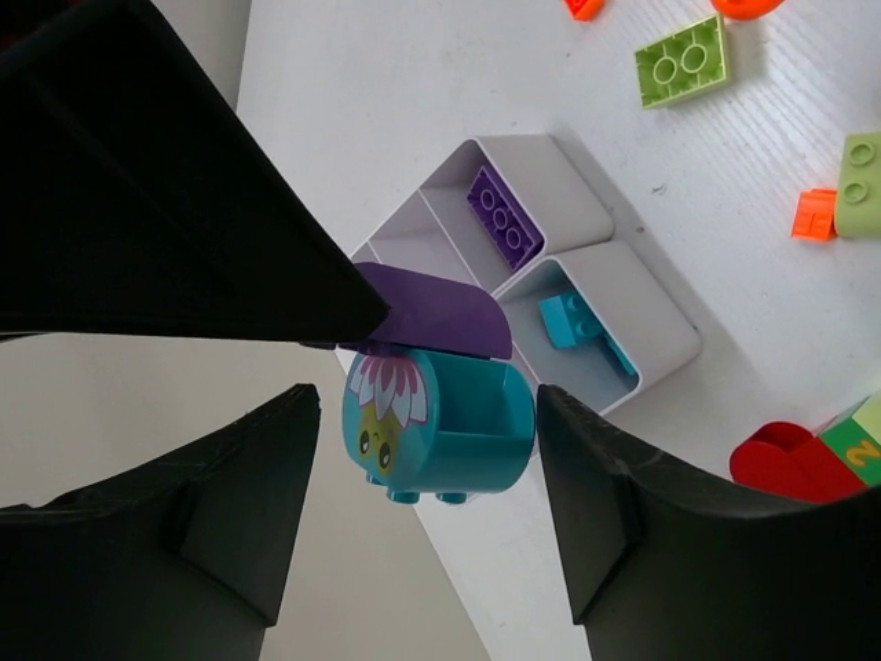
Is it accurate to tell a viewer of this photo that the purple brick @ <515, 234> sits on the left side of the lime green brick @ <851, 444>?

Yes

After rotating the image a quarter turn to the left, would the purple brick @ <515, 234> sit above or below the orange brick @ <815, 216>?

Below

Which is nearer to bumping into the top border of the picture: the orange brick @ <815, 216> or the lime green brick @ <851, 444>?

The orange brick

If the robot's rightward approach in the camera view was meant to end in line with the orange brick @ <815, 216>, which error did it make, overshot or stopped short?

Stopped short

